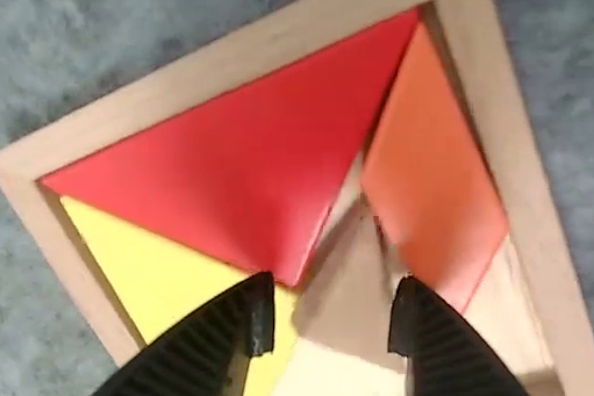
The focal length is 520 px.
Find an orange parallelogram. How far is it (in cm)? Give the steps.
Position in the image: (433, 189)
Endpoints: (367, 197), (479, 150)
Size in the image = √((479 - 367)² + (197 - 150)²) = 121 px
Physical size ≈ 2.5 cm
Distance from the camera = focal length · physical size / size in the image = 520 · 2.5 / 121 = 10.7 cm
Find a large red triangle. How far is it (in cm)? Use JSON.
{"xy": [241, 185], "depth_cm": 11.9}
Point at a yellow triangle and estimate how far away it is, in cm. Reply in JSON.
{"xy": [159, 278], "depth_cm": 13.9}
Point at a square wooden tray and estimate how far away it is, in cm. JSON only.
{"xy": [514, 160], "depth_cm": 11.0}
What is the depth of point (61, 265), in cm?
14.5
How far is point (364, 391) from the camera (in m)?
0.150
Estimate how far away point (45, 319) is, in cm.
16.4
